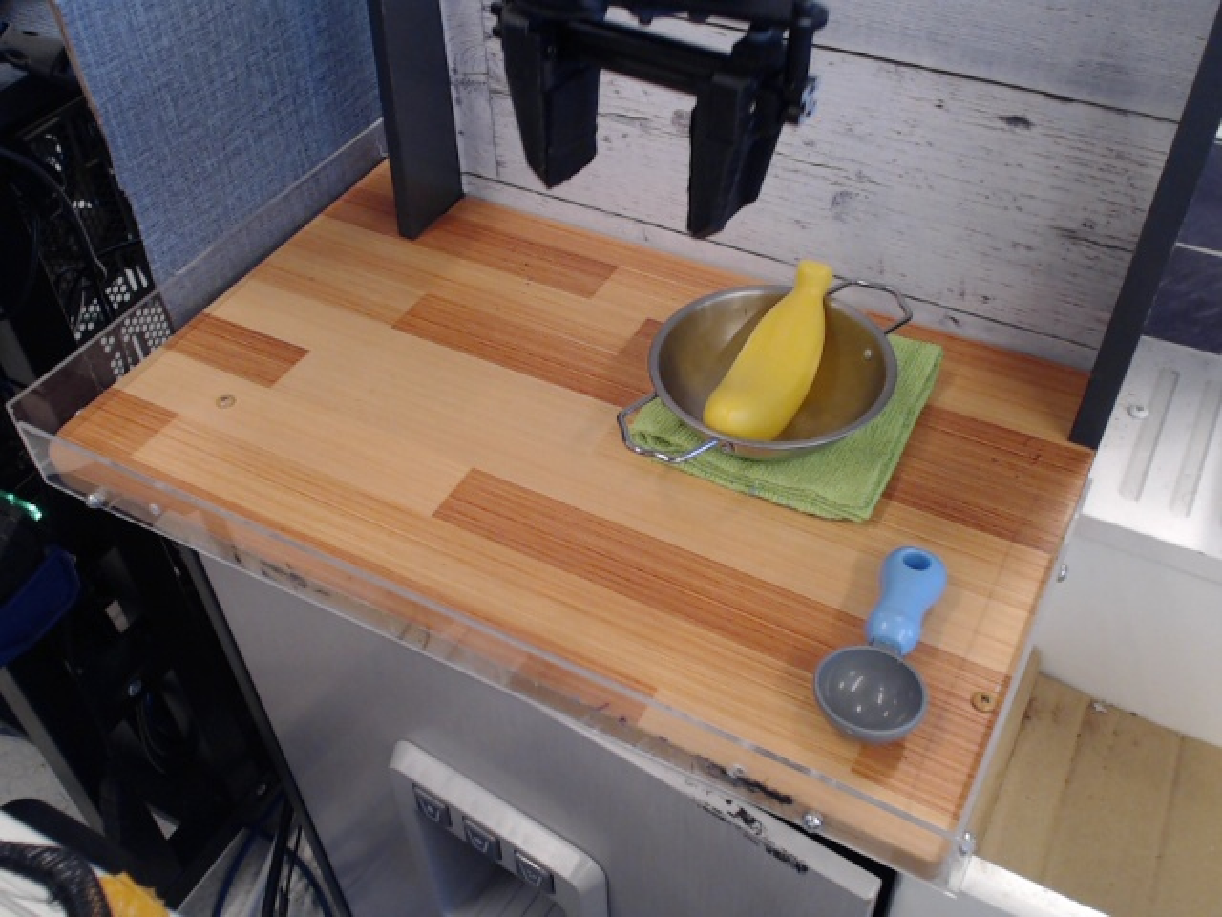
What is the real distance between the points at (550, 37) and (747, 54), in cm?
6.0
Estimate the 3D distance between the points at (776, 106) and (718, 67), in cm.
1.9
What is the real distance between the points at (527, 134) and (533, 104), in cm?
1.2
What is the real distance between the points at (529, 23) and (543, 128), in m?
0.031
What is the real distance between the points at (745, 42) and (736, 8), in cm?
1.2
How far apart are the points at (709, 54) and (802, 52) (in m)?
0.030
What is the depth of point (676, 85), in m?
0.315
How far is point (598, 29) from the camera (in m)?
0.323
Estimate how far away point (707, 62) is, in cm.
30.8
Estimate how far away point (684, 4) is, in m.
0.293
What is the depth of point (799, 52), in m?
0.292
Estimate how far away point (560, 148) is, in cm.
35.0
